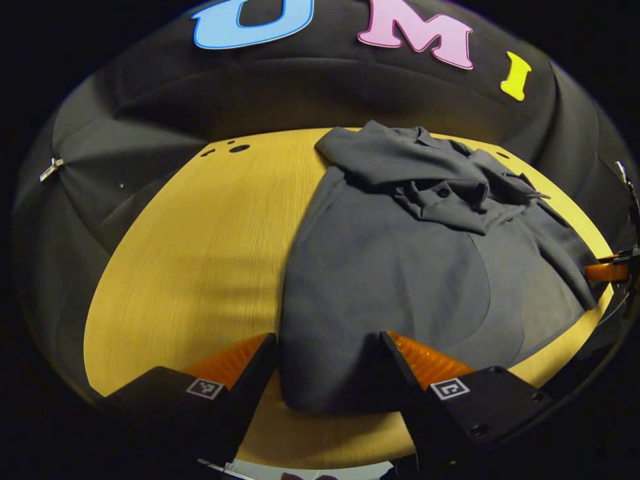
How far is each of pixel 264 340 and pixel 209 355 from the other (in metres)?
0.058

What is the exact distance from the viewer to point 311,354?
13.1cm

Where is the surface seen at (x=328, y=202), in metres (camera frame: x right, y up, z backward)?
(0.010, 0.052, -0.258)

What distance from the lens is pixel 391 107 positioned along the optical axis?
18.74 inches

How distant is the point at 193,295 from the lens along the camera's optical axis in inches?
6.70

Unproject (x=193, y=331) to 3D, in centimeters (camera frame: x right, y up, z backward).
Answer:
(-10.9, -8.7, -14.4)

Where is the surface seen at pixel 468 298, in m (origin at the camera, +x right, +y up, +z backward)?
(0.134, -0.060, -0.153)

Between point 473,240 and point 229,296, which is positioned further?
point 473,240

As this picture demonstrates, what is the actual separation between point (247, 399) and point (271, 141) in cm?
57.0

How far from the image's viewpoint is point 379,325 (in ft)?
0.487

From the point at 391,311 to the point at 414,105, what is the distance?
0.630 meters

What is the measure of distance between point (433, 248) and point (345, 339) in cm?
13.8

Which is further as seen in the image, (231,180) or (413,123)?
(413,123)

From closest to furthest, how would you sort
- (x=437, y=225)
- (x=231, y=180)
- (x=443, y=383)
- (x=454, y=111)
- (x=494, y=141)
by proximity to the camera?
1. (x=443, y=383)
2. (x=437, y=225)
3. (x=231, y=180)
4. (x=454, y=111)
5. (x=494, y=141)

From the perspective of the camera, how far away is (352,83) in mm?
407

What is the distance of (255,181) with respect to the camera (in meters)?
0.320

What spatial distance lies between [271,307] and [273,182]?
22.1cm

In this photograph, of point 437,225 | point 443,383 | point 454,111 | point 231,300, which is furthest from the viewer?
point 454,111

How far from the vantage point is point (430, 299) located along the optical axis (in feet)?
0.525

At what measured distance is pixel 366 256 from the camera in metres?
0.197

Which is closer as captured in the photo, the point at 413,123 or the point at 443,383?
the point at 443,383

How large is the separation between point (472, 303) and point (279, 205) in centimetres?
25.0

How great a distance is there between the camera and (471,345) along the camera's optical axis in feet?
0.397
